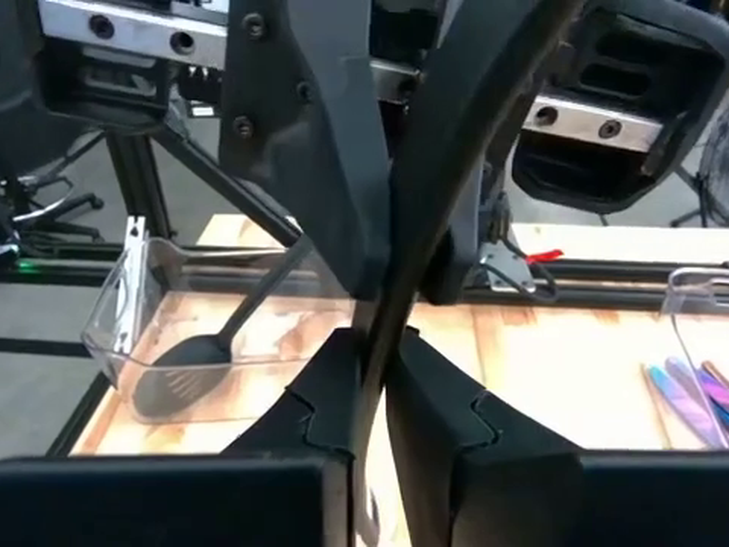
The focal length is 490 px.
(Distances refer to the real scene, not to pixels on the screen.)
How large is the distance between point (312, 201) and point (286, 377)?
405 mm

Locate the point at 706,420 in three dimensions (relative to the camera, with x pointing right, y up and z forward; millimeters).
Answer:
(304, -131, 456)

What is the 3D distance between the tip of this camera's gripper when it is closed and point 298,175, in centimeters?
4.4

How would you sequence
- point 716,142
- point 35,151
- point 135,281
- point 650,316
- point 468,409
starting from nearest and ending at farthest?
1. point 468,409
2. point 135,281
3. point 650,316
4. point 716,142
5. point 35,151

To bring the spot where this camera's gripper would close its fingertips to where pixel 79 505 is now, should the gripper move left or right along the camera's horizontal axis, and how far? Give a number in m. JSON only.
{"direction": "left", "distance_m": 0.024}

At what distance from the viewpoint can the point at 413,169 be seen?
8.3 centimetres

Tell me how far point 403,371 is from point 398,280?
1.5cm

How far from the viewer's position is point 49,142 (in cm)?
258.6

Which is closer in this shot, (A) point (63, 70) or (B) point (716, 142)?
(A) point (63, 70)

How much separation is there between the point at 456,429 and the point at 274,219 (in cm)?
49.3

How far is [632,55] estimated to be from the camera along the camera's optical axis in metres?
0.137

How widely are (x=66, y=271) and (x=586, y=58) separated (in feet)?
2.162

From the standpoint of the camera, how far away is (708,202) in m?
2.180

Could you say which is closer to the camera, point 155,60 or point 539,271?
point 155,60

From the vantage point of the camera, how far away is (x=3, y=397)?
4.825ft

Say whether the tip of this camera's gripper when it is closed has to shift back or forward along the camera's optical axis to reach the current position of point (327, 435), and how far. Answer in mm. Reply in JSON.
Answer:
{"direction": "back", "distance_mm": 47}

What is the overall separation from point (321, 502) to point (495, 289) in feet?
1.851

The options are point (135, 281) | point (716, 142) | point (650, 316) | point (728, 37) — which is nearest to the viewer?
point (728, 37)

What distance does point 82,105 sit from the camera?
0.445 feet

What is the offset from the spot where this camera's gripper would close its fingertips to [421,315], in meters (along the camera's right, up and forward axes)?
(0.060, -0.030, 0.462)

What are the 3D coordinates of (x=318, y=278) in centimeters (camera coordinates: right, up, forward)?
(-5.5, -0.6, 57.8)

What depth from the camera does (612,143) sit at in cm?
14.8

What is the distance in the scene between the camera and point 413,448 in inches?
3.03

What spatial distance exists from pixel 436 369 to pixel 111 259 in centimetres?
65.2

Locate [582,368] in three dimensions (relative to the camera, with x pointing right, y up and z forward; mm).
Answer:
(217, -95, 507)

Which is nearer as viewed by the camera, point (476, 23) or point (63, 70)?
point (476, 23)

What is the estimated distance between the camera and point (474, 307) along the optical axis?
0.581 meters
